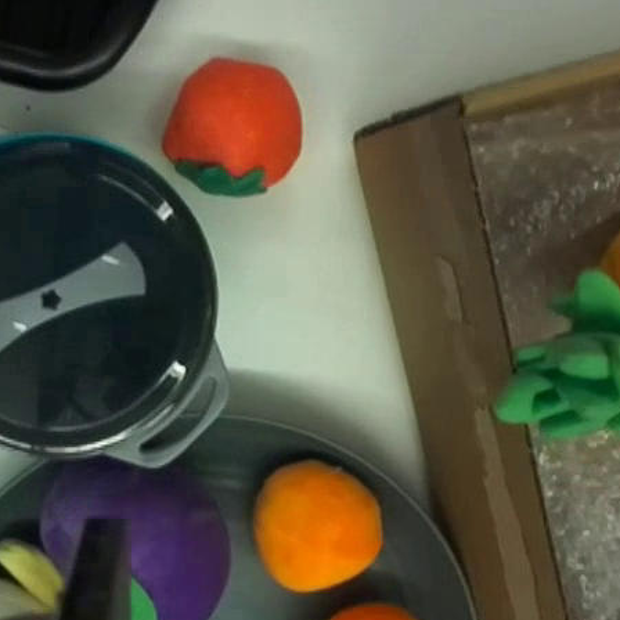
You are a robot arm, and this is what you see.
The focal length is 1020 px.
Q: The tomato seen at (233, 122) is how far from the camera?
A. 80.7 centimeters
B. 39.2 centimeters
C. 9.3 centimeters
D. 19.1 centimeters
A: B.
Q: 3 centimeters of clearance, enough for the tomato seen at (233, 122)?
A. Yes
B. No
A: B.
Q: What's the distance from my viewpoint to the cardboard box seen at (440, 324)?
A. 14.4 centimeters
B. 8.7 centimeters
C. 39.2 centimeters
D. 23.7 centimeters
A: C.
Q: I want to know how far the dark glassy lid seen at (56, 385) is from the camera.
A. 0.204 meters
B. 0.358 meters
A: B.
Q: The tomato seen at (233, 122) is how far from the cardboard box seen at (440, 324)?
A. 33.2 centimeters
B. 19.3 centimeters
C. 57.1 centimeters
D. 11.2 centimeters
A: D.
